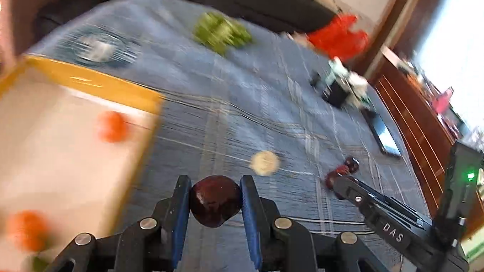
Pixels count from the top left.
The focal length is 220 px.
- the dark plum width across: 2.9 cm.
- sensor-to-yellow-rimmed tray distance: 19.7 cm.
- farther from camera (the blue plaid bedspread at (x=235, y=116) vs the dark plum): The blue plaid bedspread.
